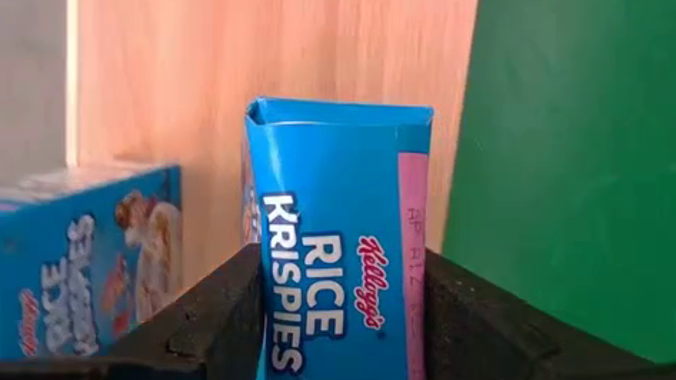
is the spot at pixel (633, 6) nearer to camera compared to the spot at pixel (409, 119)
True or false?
False.
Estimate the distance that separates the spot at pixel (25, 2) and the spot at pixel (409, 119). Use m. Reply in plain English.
About 1.385 meters, straight-line.
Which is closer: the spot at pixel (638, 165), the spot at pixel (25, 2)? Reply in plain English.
The spot at pixel (638, 165) is in front.
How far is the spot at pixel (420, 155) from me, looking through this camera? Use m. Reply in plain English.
Somewhere near 0.089 meters.
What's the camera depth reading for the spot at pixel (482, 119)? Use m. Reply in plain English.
Looks like 0.254 meters.
